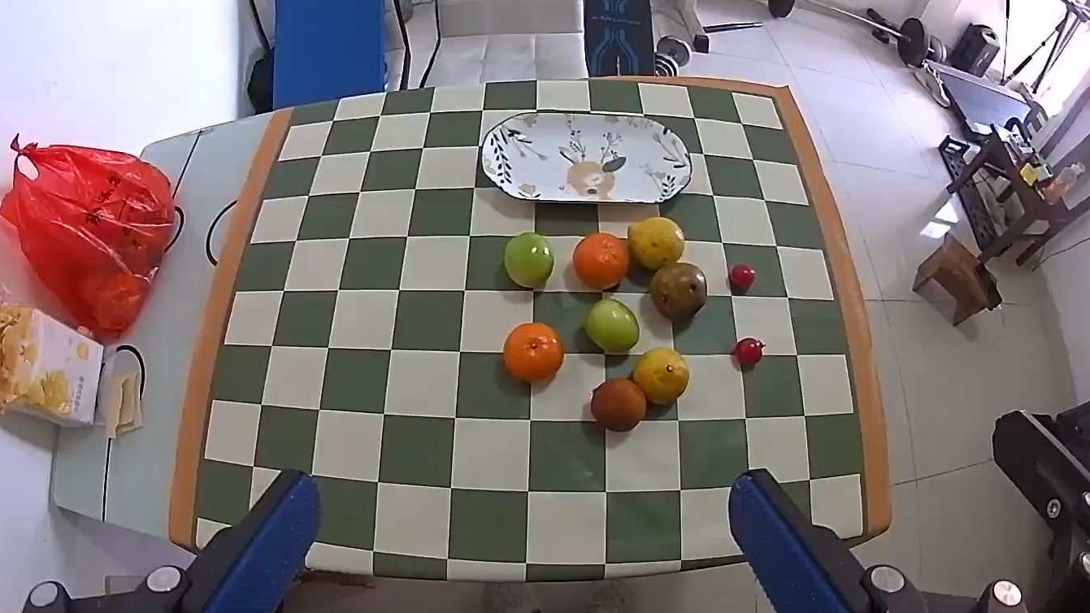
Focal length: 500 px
If you cropped rows off the bottom of the photo one at a time, which of the lemon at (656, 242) or the round bright orange at (534, 349) would disappear first? -> the round bright orange
If the items were numbered upward starting from the bottom of the picture, which of the round bright orange at (534, 349) or the lemon gets the larger number? -> the lemon
